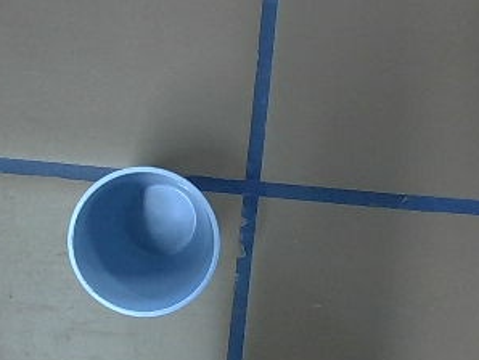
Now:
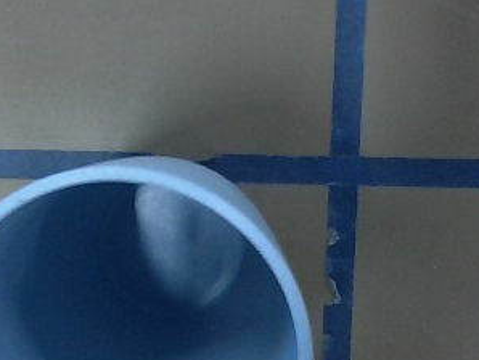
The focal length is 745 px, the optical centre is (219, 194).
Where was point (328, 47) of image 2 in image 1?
[247, 125]
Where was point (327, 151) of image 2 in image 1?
[243, 177]
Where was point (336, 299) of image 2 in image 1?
[243, 255]
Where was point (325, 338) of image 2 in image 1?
[236, 275]
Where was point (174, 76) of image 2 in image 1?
[168, 133]
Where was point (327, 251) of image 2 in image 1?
[240, 229]
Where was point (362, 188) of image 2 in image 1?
[260, 198]
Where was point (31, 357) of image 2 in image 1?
[95, 257]
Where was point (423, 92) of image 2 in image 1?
[293, 151]
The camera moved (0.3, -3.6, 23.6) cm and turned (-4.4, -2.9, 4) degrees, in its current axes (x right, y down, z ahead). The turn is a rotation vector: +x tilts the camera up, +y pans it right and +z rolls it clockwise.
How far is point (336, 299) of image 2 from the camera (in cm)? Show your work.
In image 1: (243, 255)
Lens distortion: small
Corrected for the turn = (243, 255) rotated by (4.4, 2.9, -4) degrees = (283, 195)
Shift in y = 195 - 299 = -104 px
Pixels from centre = 195 - 194 = 1 px
Depth = (focal length × move down - pixels from centre × move ahead) / shift = (745 × (-3.6) - 1 × 23.6) / (-104) = (-2682 - 23.6) / (-104) = -2705.6 / (-104) = 26.0 cm
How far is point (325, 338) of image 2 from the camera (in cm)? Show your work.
In image 1: (236, 275)
Lens distortion: small
Corrected for the turn = (236, 275) rotated by (4.4, 2.9, -4) degrees = (277, 215)
Shift in y = 215 - 338 = -123 px
Pixels from centre = 215 - 194 = 21 px
Depth = (focal length × move down - pixels from centre × move ahead) / shift = (745 × (-3.6) - 21 × 23.6) / (-123) = (-2682 - 495.6) / (-123) = -3177.6 / (-123) = 25.8 cm
